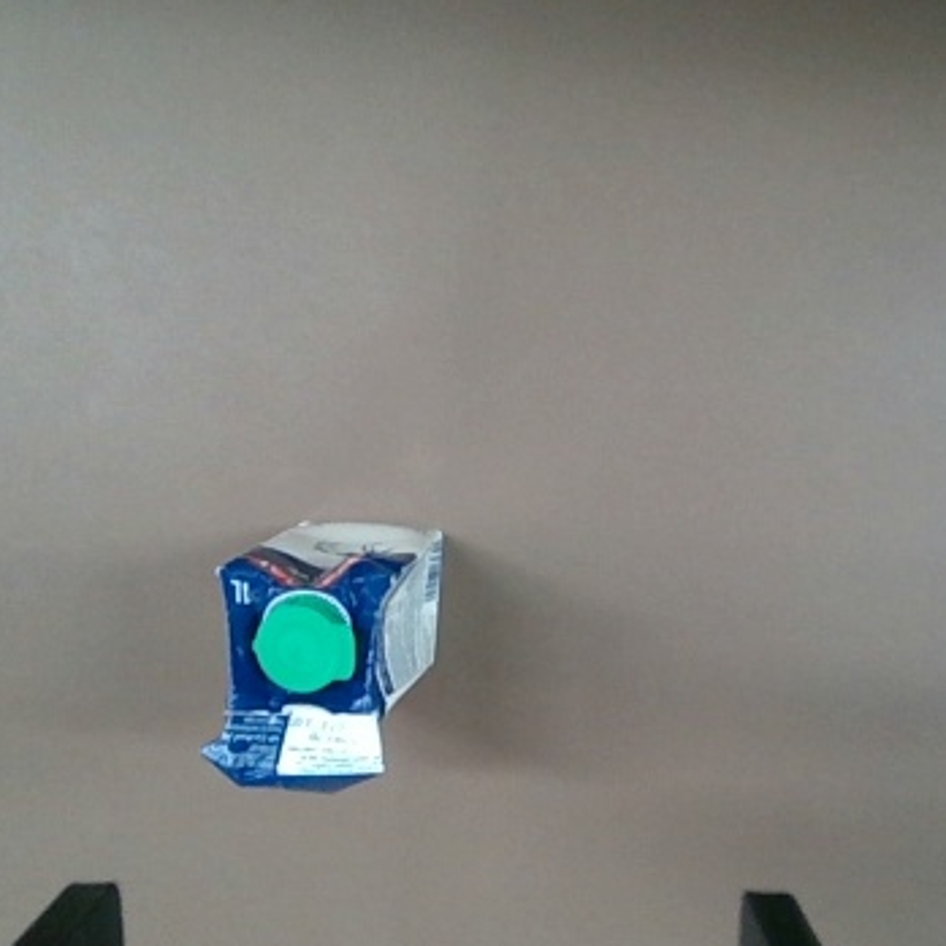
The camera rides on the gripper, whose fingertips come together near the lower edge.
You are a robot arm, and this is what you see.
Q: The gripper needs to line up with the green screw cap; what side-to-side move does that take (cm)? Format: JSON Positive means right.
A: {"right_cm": -5.4}
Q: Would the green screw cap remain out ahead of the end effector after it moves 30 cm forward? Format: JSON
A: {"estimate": false}
